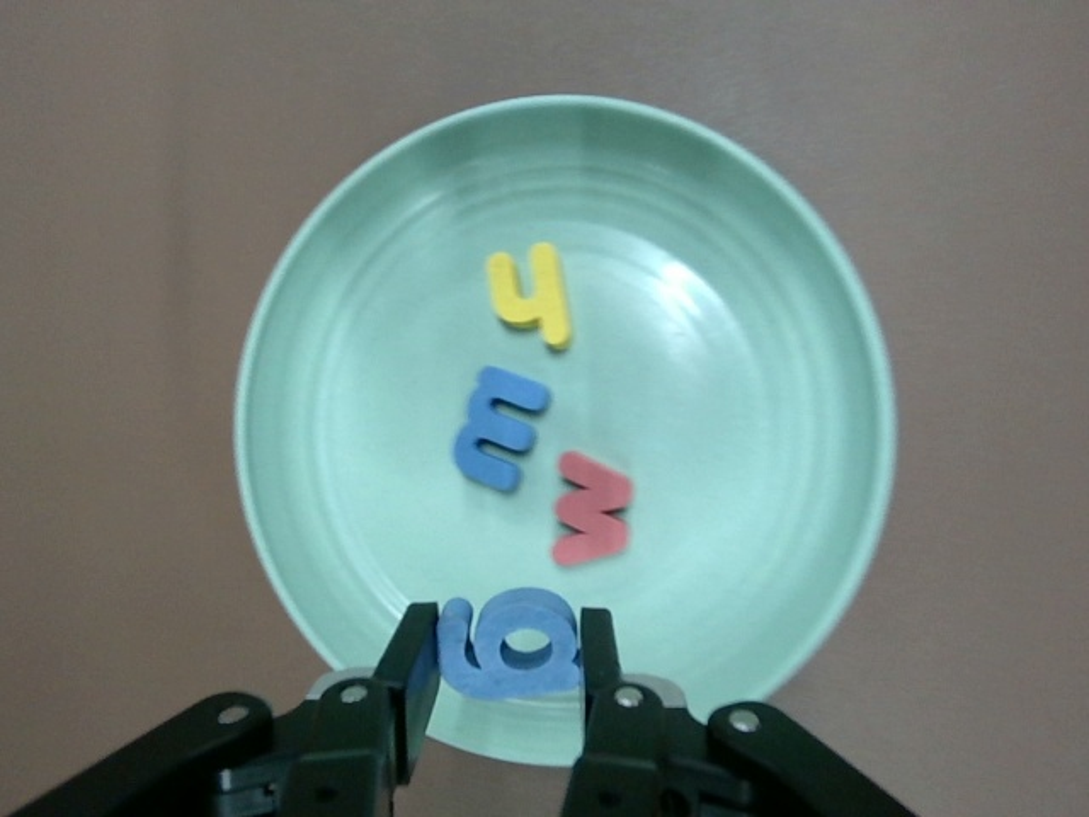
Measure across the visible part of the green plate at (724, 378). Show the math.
Physical size ≈ 19.8 cm
Edges: (244, 352), (893, 440)
Size in pixels = √((893 - 244)² + (440 - 352)²) = 655 px
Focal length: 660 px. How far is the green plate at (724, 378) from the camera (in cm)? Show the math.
Depth = focal length · physical size / size in pixels = 660 · 19.8 / 655 = 20.0 cm
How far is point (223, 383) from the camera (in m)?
0.249
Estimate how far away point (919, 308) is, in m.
0.202
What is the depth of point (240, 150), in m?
0.250
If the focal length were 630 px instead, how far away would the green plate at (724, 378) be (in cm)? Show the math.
Depth = focal length · physical size / size in pixels = 630 · 19.8 / 655 = 19.0 cm
